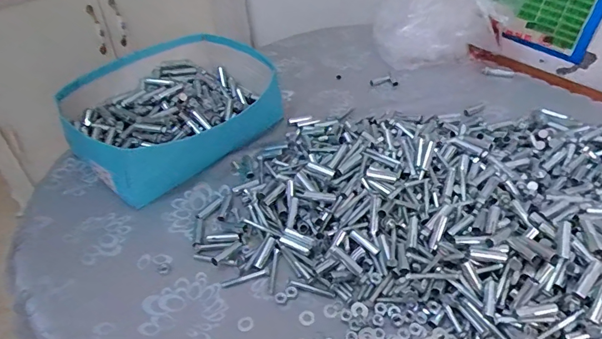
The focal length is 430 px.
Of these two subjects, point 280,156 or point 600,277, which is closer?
point 600,277

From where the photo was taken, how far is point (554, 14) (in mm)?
771

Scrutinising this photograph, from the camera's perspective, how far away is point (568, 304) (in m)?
0.414

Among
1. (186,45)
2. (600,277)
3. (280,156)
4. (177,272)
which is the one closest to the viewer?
(600,277)

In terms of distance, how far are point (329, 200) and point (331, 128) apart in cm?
17.4

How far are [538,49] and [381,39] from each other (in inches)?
11.65

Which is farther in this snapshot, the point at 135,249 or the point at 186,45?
the point at 186,45

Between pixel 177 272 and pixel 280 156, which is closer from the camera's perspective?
pixel 177 272

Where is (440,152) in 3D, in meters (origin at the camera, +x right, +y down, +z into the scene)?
(0.186, -0.023, 0.577)

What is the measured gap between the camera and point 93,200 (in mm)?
584

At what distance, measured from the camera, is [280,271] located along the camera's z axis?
493 millimetres

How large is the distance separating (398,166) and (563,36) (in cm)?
47.6

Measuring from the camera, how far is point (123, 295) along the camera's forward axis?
0.469m

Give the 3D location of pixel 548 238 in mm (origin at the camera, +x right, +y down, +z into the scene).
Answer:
(260, 73, 453)

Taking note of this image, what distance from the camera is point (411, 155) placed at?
0.567 m

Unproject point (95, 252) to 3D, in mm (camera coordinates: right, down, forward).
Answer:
(-247, 99, 519)

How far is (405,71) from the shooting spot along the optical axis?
0.806m

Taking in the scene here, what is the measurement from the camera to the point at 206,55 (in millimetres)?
745

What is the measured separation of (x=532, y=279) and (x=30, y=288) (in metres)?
0.531

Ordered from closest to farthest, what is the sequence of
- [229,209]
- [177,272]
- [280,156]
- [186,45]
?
1. [177,272]
2. [229,209]
3. [280,156]
4. [186,45]

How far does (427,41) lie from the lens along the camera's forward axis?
788 millimetres

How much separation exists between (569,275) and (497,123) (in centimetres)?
30.3

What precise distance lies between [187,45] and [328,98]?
253 mm
